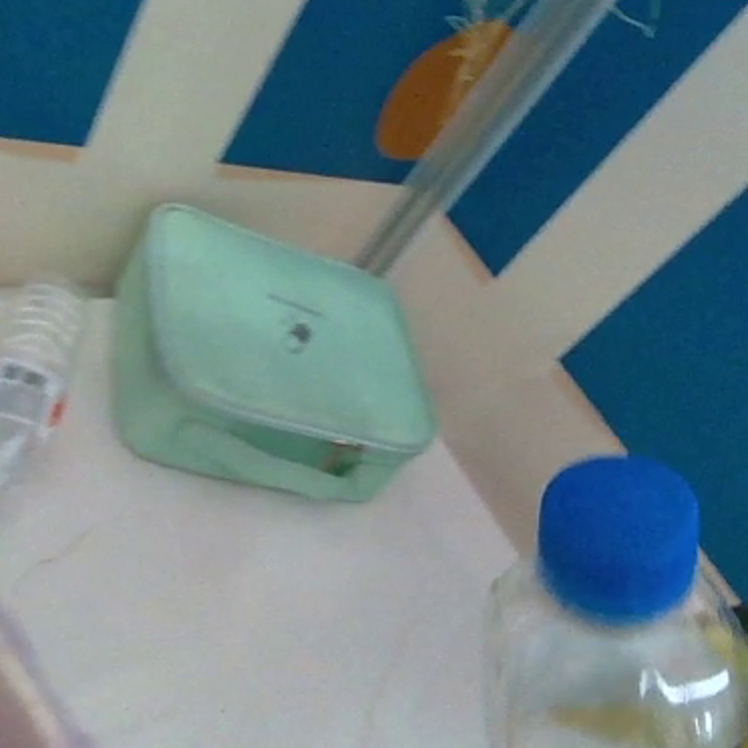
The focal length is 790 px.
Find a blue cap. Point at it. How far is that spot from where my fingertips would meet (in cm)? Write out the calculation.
Where the fingertips would meet: at (344, 729), depth ≈ 9.4 cm
Blue cap: at (618, 533), depth ≈ 15.0 cm
Ahead = object depth - fingertip depth = 15.0 - 9.4 = 5.6 cm
Right of the fingertips ≈ 5.3 cm
Down from the fingertips ≈ -1.6 cm
Total distance = sqrt(ahead^2 + right^2 + down^2) = sqrt(5.6^2 + 5.3^2 + (-1.6)^2) = 7.9 cm
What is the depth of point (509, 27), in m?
0.734
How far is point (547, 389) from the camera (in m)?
0.815
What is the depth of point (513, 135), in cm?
80.2
